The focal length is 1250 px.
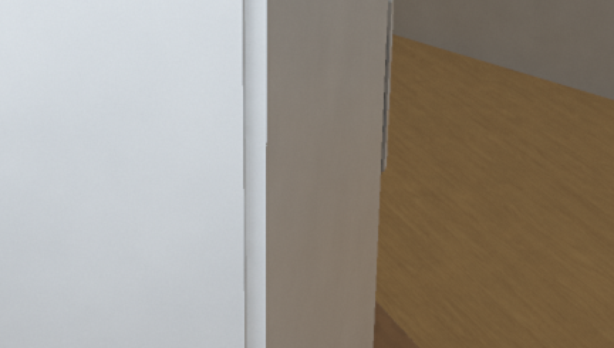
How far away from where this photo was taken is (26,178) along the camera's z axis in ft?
1.516

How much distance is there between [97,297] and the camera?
0.478 m

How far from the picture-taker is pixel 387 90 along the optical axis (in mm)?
945

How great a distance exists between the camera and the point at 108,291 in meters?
0.476

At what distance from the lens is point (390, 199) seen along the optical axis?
2.801 meters

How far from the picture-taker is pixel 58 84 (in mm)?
443
